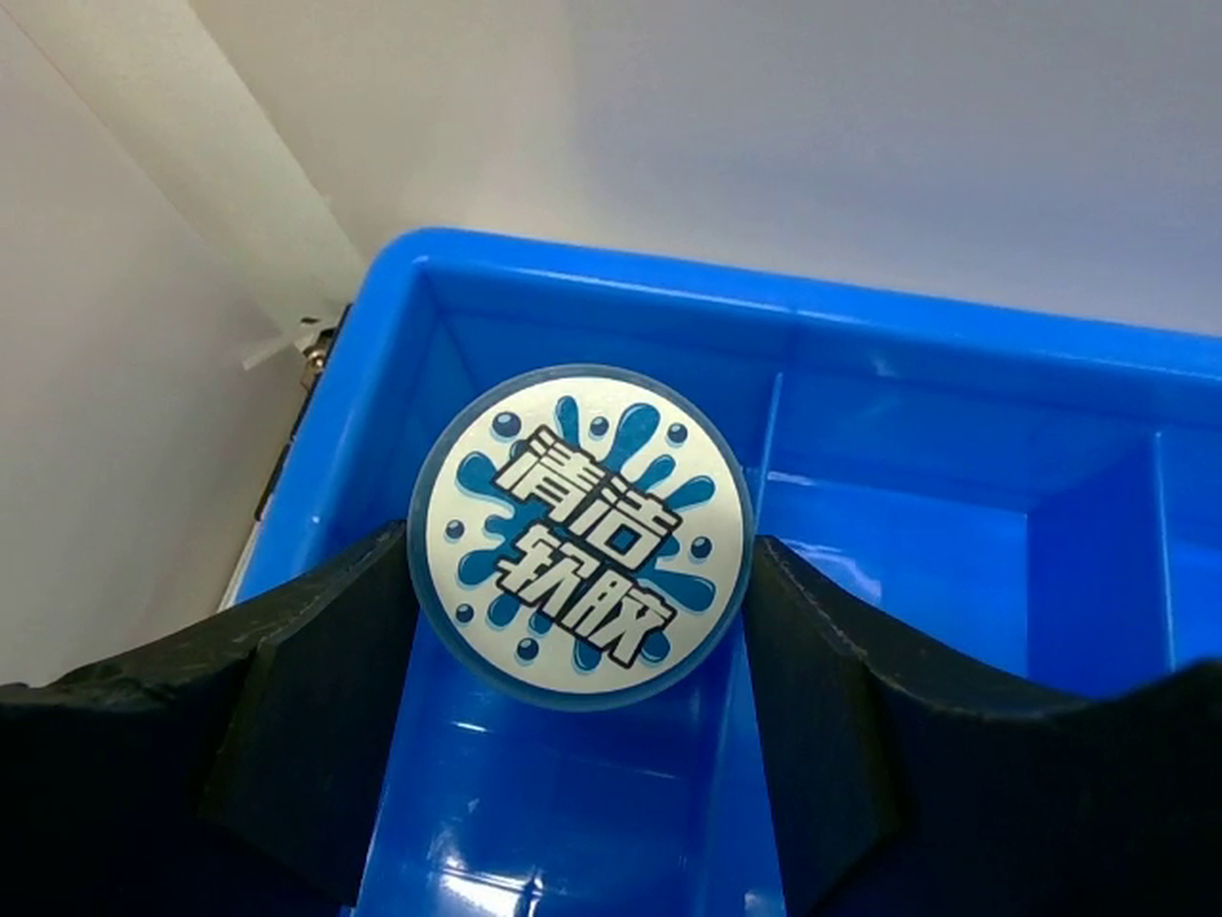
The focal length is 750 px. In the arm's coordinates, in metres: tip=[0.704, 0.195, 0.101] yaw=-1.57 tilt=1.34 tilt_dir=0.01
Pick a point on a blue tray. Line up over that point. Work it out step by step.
Blue tray: pixel (999, 472)
Where the gripper would land: (580, 549)
Gap right in the picture: about 0.105 m
Gap up in the picture: about 0.033 m
Picture right, in the arm's axes = (cos(yaw), sin(yaw)) = (cos(-1.57), sin(-1.57)) = (0.001, -1.000)
Picture up, in the arm's axes = (-sin(yaw), cos(yaw)) = (1.000, 0.001)
Move = gap right * picture right + gap up * picture up = 0.105 * (0.001, -1.000) + 0.033 * (1.000, 0.001) = (0.033, -0.105) m
New position = tip + move = (0.704, 0.195) + (0.033, -0.105) = (0.737, 0.090) m
Distance to move = sqrt(0.033^2 + (-0.105)^2) = 0.110 m
Lined up to begin with (within 0.02 m)? 0.110 >= 0.02, so no
